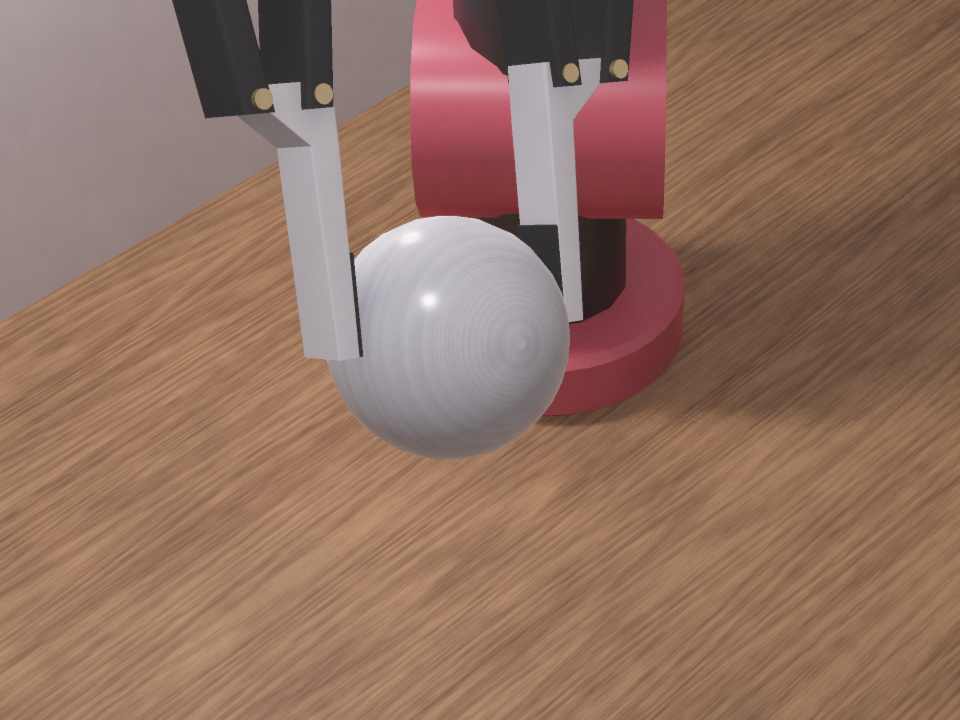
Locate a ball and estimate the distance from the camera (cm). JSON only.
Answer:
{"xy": [453, 339], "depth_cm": 47.6}

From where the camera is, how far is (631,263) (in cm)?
106.6

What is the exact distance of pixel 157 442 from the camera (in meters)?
1.03

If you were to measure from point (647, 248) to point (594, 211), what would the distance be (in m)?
0.10

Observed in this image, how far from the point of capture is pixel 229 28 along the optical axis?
45.6 cm

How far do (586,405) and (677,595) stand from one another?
12.3cm

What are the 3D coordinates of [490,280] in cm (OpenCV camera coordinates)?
(0.2, -1.8, 48.1)

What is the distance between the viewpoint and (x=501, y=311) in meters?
0.48

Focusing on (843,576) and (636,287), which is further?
(636,287)

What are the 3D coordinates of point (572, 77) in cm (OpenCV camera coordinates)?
(2.2, -6.6, 50.8)

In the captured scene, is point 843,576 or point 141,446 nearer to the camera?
point 843,576

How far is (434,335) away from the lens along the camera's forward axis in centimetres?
47.6

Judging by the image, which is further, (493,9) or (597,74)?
(493,9)

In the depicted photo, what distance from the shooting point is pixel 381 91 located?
1.24 m

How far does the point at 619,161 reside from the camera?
95.2 cm

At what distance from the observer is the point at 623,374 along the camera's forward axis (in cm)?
102.6

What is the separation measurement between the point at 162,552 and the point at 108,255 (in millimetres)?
224

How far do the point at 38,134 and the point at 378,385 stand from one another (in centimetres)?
62.7
